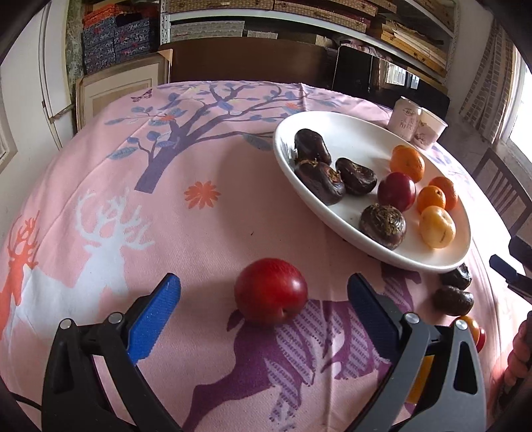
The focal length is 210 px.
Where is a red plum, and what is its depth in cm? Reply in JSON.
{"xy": [270, 291], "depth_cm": 9.3}
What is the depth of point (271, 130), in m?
0.269
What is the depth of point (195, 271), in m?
0.129
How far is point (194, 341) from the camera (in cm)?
10.0
